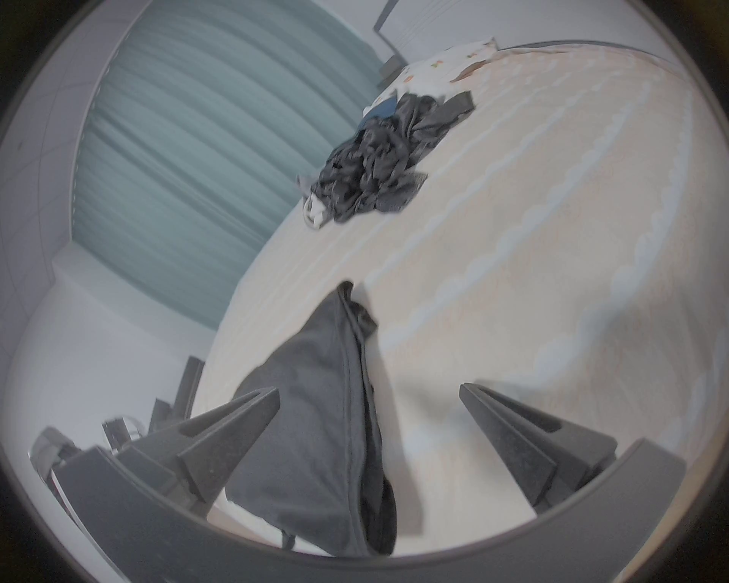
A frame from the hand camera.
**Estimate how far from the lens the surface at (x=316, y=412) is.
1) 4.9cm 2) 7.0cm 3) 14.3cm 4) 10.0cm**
3

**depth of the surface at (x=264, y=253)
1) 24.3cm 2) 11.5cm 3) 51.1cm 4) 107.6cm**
4

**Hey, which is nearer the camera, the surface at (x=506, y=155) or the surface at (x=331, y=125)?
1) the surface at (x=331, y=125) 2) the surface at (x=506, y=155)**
2

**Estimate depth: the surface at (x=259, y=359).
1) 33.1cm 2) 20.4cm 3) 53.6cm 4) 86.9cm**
1

